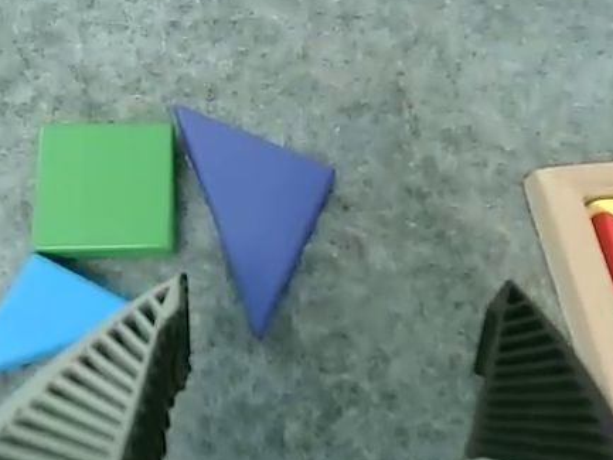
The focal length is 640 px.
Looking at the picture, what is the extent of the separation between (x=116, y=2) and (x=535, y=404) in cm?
16.5

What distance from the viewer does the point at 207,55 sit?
19.1cm

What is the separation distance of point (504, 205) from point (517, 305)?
6.7 centimetres

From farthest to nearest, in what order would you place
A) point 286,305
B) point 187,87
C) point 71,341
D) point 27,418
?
1. point 187,87
2. point 286,305
3. point 71,341
4. point 27,418

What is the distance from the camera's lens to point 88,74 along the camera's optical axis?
18.2cm

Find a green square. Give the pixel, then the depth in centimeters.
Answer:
[105,187], 15.8 centimeters

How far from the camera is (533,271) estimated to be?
177 millimetres

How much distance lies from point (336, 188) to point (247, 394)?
2.40 inches

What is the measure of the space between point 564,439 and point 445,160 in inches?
4.25

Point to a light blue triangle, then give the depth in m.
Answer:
(40, 313), 0.144 m

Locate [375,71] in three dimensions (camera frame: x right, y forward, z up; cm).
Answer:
(2.1, 19.7, 4.9)

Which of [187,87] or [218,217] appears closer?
[218,217]

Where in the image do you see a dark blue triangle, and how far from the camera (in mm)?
(261, 208), 163 mm

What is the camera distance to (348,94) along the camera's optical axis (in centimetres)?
19.2

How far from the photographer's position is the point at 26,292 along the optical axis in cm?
14.6

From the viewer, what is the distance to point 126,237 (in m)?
0.154

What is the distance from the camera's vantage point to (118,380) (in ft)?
0.309

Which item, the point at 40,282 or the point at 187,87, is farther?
the point at 187,87

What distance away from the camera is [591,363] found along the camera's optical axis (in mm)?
163

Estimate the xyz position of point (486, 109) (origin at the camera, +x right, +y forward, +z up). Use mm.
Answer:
(54, 196, 36)
